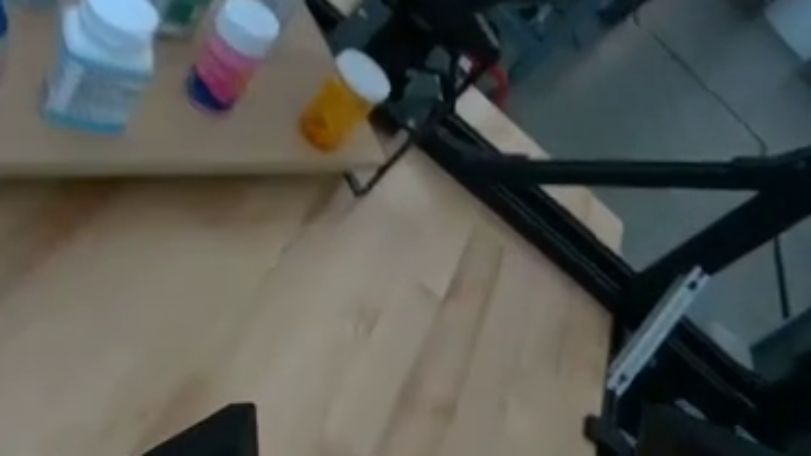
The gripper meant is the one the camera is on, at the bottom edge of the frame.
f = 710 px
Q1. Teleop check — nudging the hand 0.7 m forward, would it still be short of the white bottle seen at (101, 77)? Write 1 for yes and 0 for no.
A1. 0

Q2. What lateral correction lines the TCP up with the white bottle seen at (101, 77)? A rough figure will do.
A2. left by 0.18 m

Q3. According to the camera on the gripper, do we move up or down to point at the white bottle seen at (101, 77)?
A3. up

